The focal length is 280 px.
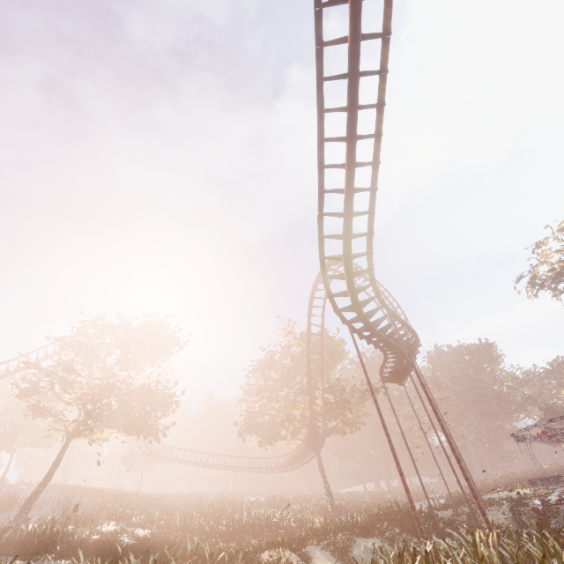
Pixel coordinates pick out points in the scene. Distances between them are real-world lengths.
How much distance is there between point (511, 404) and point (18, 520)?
254 feet

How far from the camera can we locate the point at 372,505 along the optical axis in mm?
35469

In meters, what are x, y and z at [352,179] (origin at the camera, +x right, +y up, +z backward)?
(2.55, 3.74, -10.27)

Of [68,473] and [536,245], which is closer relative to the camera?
[536,245]

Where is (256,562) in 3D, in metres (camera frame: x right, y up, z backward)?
(-1.15, -12.44, -12.50)

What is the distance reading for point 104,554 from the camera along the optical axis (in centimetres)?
1265

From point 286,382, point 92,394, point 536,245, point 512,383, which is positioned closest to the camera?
point 92,394

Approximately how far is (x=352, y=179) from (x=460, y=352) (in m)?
76.4

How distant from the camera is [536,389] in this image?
206ft

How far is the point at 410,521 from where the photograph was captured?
17969 mm

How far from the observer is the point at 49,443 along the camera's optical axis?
43.0m

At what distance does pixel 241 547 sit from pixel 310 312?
17.7m

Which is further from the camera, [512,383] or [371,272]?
[512,383]

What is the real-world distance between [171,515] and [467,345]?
71374 millimetres

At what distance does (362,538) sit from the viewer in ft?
50.0

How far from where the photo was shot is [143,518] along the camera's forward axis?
24047mm

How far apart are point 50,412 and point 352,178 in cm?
2602

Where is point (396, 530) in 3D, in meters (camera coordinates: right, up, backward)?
(6.62, -14.44, -16.36)

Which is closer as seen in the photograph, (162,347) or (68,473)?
(162,347)

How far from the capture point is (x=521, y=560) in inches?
268

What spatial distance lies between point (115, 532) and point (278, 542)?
11.5 m

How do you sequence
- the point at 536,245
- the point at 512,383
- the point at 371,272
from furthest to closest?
the point at 512,383
the point at 536,245
the point at 371,272

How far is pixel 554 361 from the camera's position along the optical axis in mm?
66688
